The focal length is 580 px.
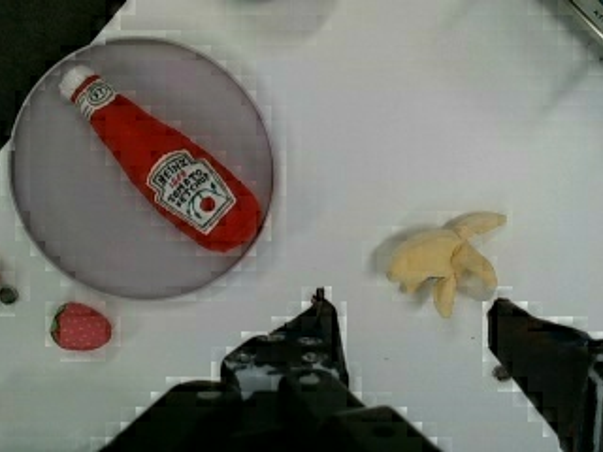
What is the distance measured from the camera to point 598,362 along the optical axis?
124 mm

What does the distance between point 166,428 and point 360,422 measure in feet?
0.103

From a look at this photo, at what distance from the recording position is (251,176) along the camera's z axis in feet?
1.731

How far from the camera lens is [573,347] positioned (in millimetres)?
132

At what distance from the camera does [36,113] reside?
521mm

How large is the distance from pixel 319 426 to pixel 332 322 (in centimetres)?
5.5

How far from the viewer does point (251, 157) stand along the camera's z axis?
0.528m

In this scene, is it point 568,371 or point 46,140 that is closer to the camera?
point 568,371

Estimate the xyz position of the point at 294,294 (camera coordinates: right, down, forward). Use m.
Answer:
(-0.006, 0.065, 0.552)

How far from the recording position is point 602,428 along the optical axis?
0.119 metres

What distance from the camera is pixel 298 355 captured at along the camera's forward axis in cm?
12.7

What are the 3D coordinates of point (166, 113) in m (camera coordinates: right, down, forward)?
(-0.121, -0.101, 0.522)

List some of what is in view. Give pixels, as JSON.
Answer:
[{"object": "peeled banana", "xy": [445, 258]}]

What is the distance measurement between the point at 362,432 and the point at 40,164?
508 mm

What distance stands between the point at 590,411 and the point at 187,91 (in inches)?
18.07

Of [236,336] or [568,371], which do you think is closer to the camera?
[568,371]

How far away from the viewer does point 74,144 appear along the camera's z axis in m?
0.524
